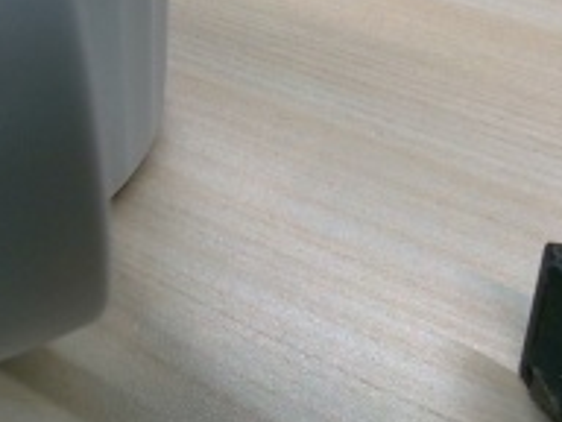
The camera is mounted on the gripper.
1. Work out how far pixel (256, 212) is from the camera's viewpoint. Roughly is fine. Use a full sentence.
The camera is separated from pixel (256, 212) by 12 centimetres.
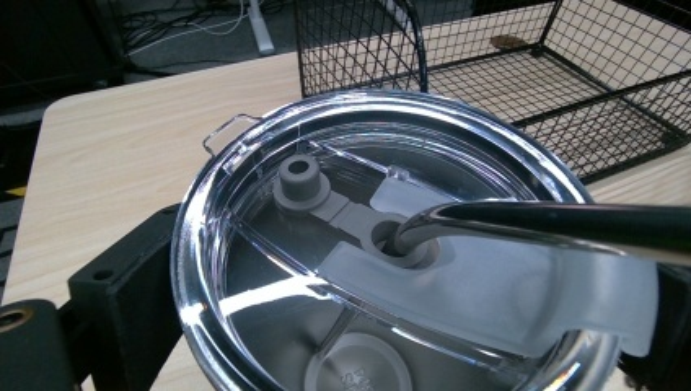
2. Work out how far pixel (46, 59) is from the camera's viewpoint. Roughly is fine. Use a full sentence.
The camera is separated from pixel (46, 59) by 130 centimetres.
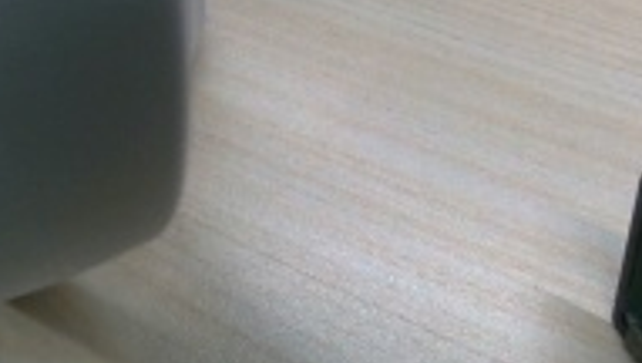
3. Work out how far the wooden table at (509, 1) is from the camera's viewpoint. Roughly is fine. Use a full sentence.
The camera is separated from the wooden table at (509, 1) by 15 centimetres.
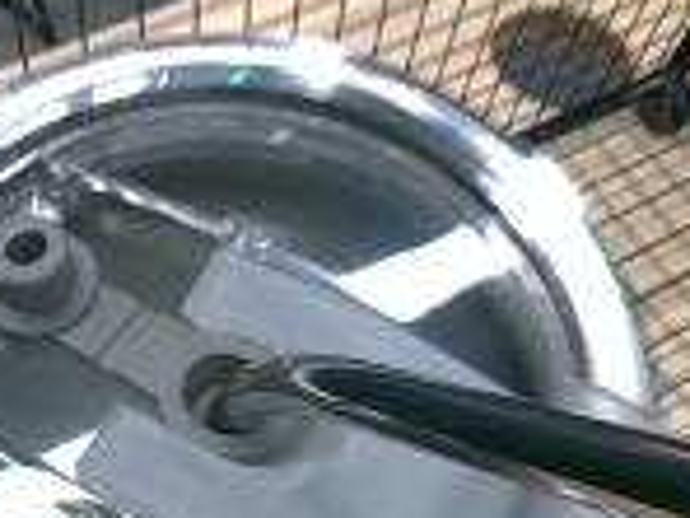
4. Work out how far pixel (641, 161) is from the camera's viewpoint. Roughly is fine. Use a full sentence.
The camera is separated from pixel (641, 161) by 35 centimetres.
